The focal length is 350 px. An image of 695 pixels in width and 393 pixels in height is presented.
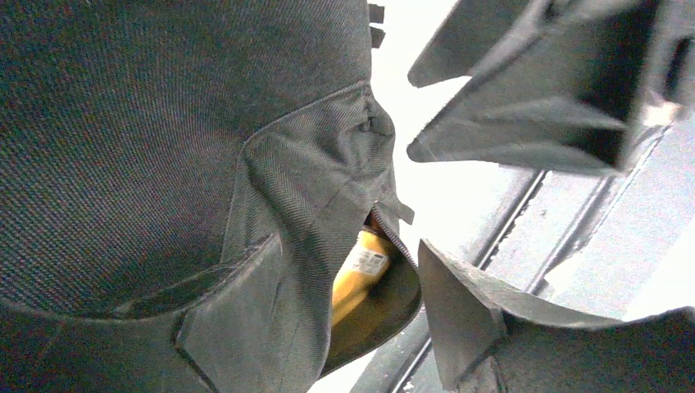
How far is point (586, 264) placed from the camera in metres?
0.312

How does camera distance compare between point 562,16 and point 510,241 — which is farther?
point 510,241

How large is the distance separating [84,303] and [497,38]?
158 millimetres

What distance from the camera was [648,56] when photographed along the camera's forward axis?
0.093 metres

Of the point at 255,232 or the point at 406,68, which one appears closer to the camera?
the point at 255,232

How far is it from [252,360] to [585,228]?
0.317 m

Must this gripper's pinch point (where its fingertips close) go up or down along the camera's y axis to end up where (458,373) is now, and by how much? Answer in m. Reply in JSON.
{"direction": "down", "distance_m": 0.026}

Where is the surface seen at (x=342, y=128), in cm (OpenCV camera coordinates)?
(-0.3, -3.7, 18.3)

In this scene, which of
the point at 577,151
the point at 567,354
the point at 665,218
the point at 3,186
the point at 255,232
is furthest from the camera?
the point at 665,218

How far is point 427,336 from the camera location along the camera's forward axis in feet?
1.115

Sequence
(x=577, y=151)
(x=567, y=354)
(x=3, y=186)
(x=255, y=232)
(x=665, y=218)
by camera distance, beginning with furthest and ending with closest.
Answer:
(x=665, y=218)
(x=255, y=232)
(x=577, y=151)
(x=3, y=186)
(x=567, y=354)

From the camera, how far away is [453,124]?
14.0 centimetres

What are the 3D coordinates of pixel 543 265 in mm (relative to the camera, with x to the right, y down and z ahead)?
(177, 59, 318)

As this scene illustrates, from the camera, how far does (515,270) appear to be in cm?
32.2

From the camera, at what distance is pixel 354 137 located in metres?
0.191

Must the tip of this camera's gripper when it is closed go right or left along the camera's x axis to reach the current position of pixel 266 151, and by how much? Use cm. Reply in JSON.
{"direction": "left", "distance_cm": 3.6}

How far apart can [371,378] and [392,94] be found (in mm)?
278

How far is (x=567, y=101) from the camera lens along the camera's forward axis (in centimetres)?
12.0

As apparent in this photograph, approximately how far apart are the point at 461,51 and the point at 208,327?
0.441 ft

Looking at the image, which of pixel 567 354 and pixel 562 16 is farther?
pixel 562 16

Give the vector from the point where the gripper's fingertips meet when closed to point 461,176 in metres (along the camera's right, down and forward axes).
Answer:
(0.108, -0.041, 0.183)

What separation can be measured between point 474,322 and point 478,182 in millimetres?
273

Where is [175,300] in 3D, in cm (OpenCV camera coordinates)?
(-4.1, 2.3, 8.2)

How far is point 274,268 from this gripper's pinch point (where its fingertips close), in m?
0.030

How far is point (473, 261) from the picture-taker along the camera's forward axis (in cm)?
33.5

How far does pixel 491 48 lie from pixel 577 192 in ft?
0.824

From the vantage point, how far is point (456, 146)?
0.145m
